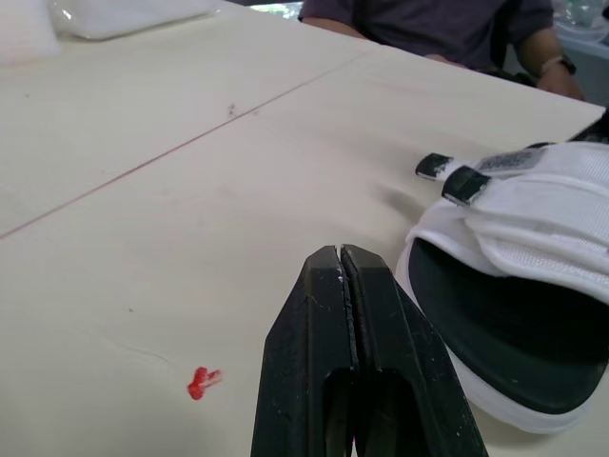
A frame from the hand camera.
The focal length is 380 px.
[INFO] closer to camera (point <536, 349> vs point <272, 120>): point <536, 349>
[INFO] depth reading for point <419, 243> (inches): 7.5
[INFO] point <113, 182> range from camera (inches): 10.1
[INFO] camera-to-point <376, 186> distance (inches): 11.2
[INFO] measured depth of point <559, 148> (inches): 6.8
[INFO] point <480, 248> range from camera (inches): 6.6
